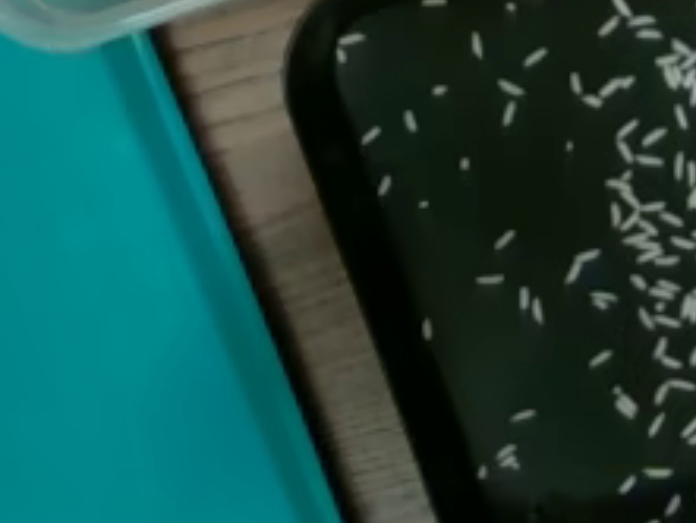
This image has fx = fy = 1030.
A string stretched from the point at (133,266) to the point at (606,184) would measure 130 mm.
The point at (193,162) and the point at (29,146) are 52 mm apart.
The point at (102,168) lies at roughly 282 mm from the camera.
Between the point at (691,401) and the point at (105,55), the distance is 183 mm.
